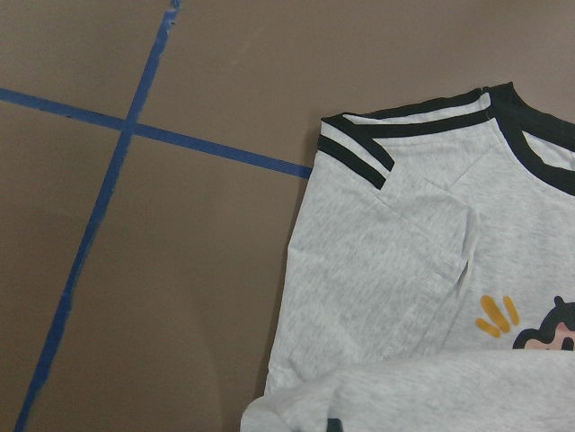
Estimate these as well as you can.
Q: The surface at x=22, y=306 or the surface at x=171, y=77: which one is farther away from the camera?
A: the surface at x=171, y=77
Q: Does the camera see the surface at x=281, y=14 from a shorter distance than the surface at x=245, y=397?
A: no
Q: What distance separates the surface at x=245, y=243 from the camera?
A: about 32.5 cm
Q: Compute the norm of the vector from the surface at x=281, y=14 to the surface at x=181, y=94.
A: about 11.8 cm
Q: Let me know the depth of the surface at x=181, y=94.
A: about 34.9 cm
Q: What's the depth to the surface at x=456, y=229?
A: about 34.3 cm
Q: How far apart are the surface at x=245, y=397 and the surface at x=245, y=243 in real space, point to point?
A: about 11.1 cm
